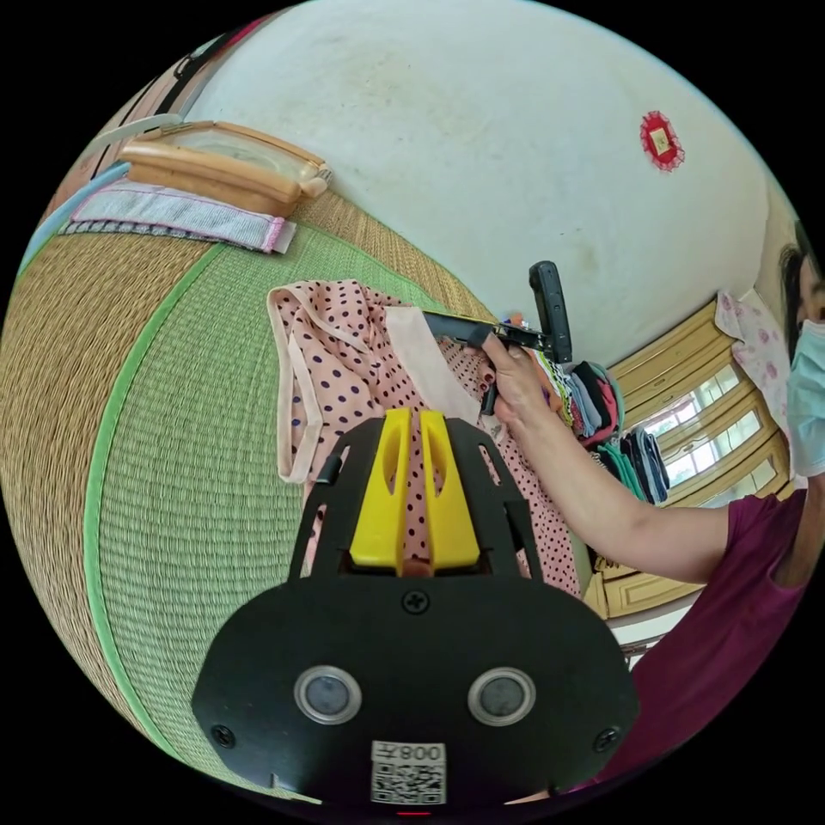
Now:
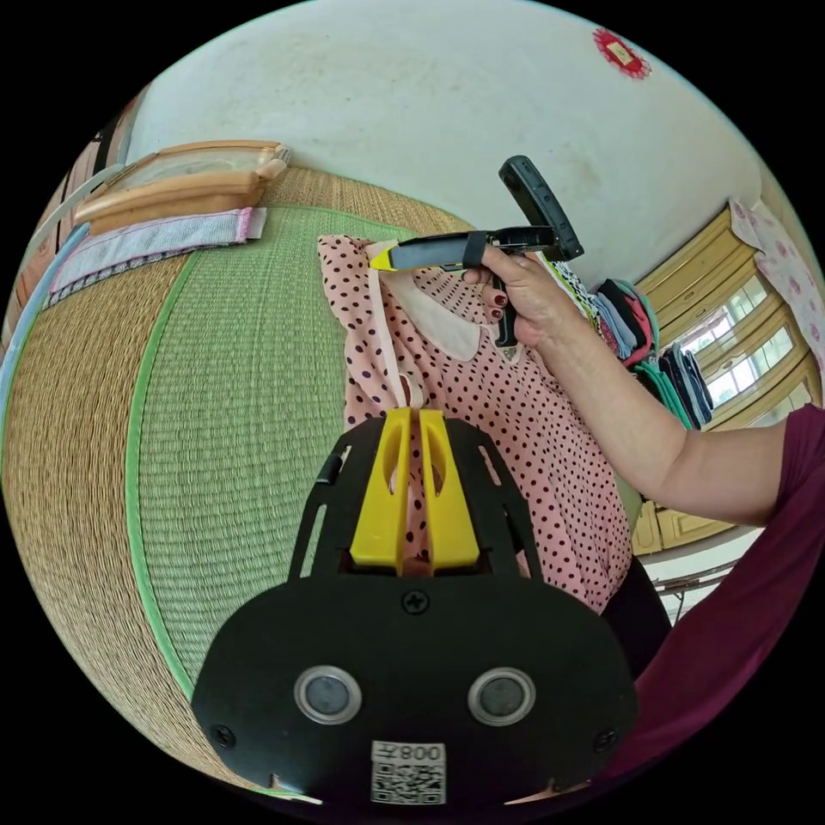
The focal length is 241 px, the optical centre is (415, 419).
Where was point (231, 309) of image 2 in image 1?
[240, 320]
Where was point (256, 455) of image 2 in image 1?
[239, 485]
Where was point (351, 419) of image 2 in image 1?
hidden
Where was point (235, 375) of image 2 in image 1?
[231, 392]
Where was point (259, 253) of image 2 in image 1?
[279, 269]
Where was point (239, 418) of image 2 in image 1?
[227, 440]
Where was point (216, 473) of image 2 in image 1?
[192, 494]
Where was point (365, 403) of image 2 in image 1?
hidden
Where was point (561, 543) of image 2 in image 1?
hidden
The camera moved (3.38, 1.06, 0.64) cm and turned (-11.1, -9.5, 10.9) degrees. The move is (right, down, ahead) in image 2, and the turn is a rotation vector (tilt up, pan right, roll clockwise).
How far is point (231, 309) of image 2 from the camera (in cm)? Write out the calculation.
In image 1: (240, 320)
Lens distortion: too large to triangulate
Depth by eye ≈ 20.9 cm
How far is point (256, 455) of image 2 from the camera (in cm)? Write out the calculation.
In image 1: (239, 485)
Lens distortion: too large to triangulate
Depth by eye ≈ 17.7 cm
